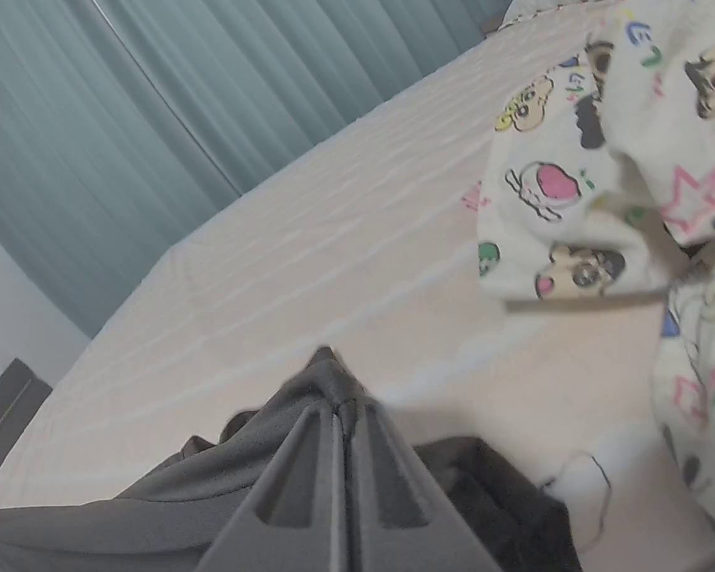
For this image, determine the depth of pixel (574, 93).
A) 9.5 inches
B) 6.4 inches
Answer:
B
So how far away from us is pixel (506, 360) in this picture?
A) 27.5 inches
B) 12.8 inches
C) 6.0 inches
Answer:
C
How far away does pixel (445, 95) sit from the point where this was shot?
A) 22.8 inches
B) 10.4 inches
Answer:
A
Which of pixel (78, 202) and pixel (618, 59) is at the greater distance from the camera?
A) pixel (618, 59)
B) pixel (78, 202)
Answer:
B
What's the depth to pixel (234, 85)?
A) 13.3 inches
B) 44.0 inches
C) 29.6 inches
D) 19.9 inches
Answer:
B
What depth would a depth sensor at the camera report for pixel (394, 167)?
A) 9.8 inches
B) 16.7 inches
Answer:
B
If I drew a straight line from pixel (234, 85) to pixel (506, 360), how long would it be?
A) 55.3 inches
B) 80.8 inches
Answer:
A
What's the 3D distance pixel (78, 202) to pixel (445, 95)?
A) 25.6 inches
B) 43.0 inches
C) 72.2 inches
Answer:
C
